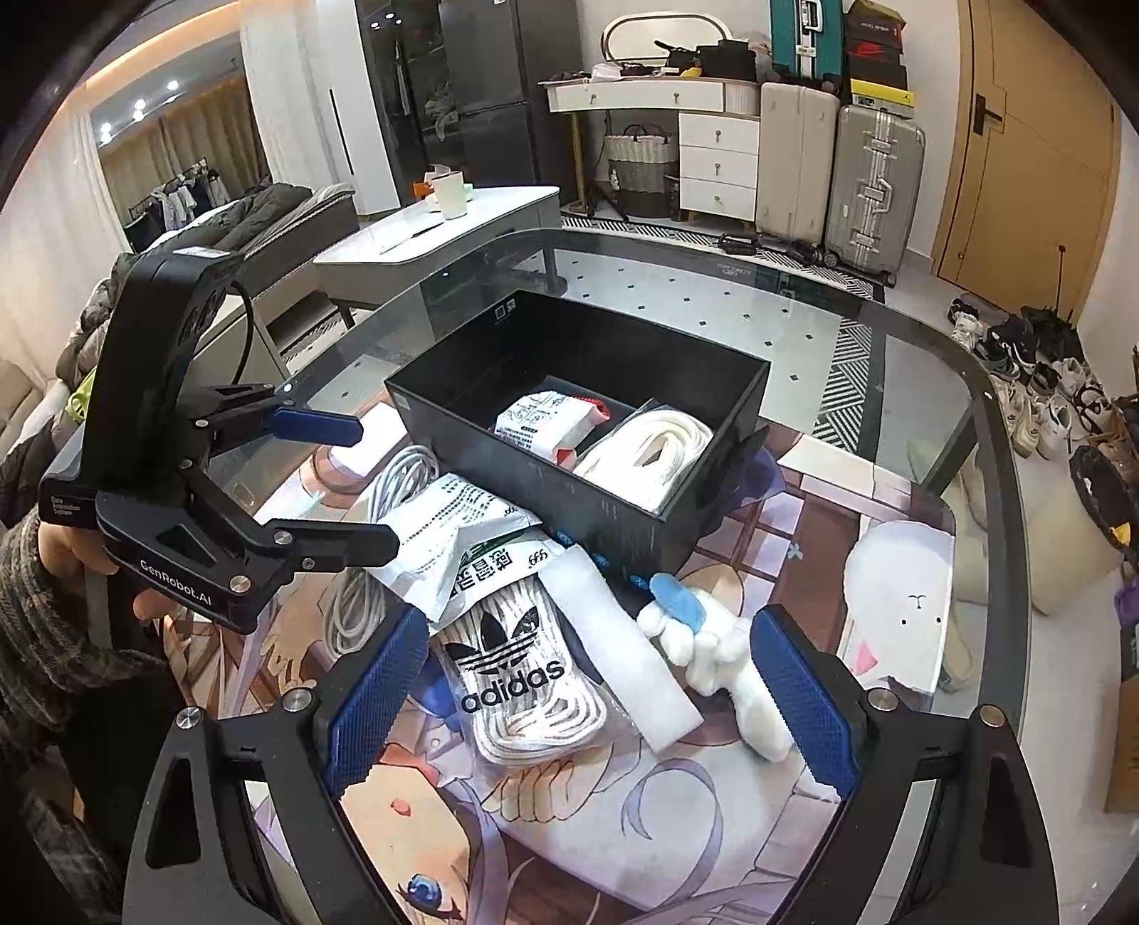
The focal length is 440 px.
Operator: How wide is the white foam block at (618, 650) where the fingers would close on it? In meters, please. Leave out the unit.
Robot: 0.023
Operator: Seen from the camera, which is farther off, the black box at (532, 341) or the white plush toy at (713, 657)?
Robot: black box
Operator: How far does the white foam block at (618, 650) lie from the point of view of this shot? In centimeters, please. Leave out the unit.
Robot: 16.0
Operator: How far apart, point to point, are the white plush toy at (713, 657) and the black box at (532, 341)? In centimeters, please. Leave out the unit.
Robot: 24.3
